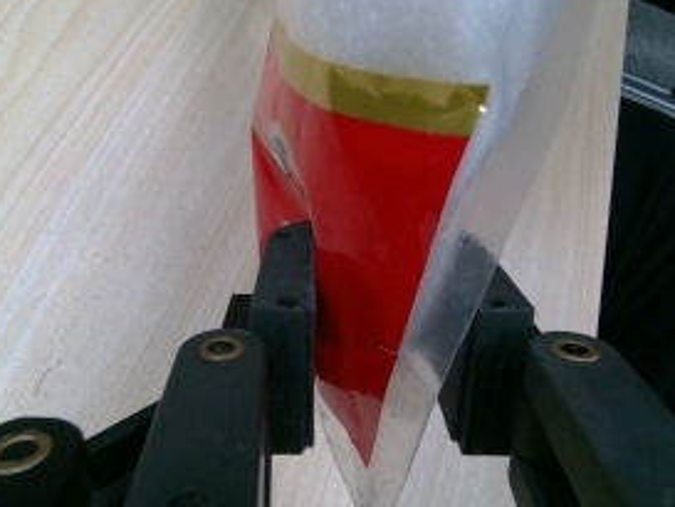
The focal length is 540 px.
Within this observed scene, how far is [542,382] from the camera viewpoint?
0.072 meters

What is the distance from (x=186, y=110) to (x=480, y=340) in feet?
0.592

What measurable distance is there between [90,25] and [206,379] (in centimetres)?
22.2

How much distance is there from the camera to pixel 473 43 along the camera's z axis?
0.061 metres

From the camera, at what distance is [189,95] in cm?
22.7

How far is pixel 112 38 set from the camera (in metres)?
0.234

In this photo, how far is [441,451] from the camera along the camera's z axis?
17.9 cm

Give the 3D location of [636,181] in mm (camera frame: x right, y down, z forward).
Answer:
(193, -46, 347)

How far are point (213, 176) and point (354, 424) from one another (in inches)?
5.60

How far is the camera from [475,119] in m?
0.064

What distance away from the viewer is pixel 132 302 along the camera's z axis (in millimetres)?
182

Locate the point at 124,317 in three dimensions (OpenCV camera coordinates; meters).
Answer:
(-0.072, 0.022, 0.179)

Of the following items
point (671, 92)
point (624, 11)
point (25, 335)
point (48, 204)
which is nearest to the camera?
point (25, 335)

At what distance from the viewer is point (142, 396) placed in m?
0.169

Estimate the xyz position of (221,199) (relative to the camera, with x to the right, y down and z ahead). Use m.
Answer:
(-0.045, -0.021, 0.207)

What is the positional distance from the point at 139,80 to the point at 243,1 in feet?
0.230

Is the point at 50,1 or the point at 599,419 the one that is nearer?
the point at 599,419

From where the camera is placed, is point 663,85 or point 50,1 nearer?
point 50,1

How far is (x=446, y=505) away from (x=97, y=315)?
131 millimetres

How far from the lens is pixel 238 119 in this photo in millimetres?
226

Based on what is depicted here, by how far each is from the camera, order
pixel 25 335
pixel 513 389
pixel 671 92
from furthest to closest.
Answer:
pixel 671 92, pixel 25 335, pixel 513 389

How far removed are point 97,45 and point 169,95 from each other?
0.040m
